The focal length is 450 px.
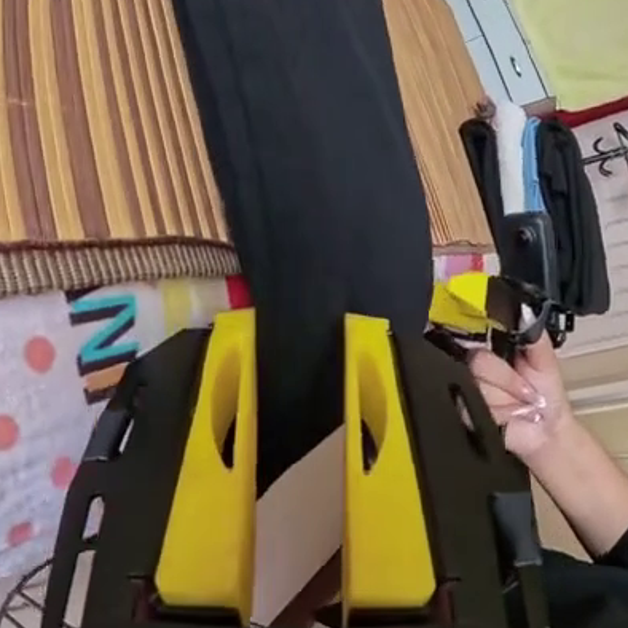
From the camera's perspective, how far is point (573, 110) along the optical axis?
9.611 feet

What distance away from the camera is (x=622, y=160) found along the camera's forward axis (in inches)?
119.55

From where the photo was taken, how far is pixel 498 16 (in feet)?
8.95

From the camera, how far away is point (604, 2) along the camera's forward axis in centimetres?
248.1

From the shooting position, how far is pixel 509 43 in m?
2.76

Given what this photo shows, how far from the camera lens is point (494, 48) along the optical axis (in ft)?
9.25

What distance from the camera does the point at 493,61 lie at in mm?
2855

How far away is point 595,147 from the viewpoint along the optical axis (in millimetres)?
3126

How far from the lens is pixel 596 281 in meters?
1.16
